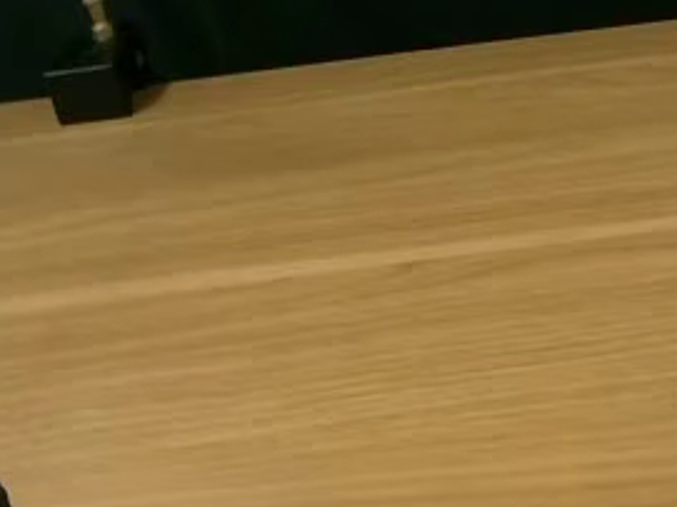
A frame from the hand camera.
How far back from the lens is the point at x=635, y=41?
approx. 570mm
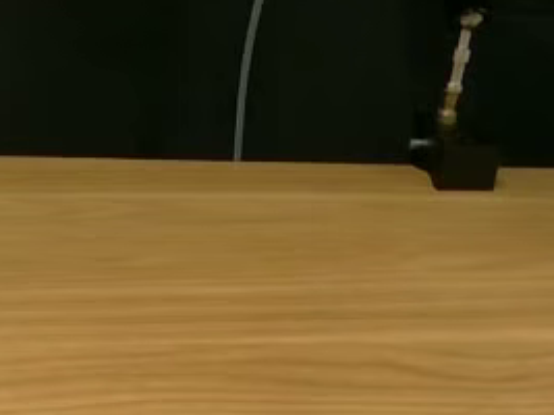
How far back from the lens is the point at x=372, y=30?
approx. 706mm
